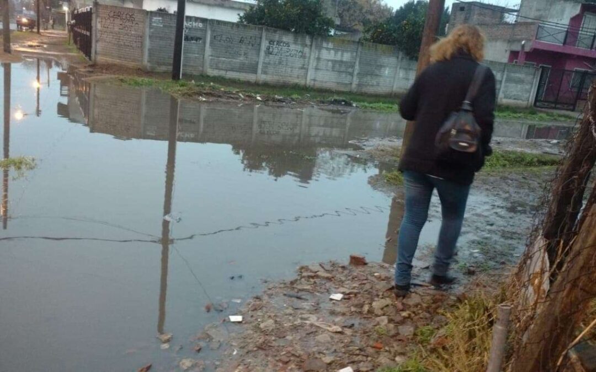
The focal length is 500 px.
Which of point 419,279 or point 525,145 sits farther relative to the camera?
point 525,145

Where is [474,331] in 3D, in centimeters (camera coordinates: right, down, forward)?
(100, 83, 286)

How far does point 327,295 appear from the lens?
3891 millimetres

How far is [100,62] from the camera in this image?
19609 millimetres

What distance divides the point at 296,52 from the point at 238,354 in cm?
2008

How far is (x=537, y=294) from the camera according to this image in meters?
2.44

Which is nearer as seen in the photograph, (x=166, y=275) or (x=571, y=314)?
(x=571, y=314)

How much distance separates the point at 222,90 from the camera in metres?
16.3

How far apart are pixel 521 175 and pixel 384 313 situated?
6.47m

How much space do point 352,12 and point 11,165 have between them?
45.8 metres

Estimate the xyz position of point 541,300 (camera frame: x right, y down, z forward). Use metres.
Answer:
(1.13, 0.53, 2.34)

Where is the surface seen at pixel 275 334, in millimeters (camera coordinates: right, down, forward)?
(-149, 965, 3275)

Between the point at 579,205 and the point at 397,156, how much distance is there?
23.5 feet

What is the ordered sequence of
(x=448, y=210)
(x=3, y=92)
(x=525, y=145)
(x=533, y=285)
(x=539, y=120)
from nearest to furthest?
(x=533, y=285) < (x=448, y=210) < (x=3, y=92) < (x=525, y=145) < (x=539, y=120)

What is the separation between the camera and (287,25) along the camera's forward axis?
22.1 metres

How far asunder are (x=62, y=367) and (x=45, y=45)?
32.4m

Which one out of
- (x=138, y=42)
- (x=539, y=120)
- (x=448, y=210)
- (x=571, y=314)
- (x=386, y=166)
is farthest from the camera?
(x=539, y=120)

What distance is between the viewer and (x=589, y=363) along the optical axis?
2066 millimetres

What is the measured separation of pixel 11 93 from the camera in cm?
1169

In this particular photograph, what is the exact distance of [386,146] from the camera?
11016 millimetres

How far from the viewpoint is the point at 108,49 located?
765 inches

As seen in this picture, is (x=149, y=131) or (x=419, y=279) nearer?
(x=419, y=279)

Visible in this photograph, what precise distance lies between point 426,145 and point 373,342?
135 centimetres
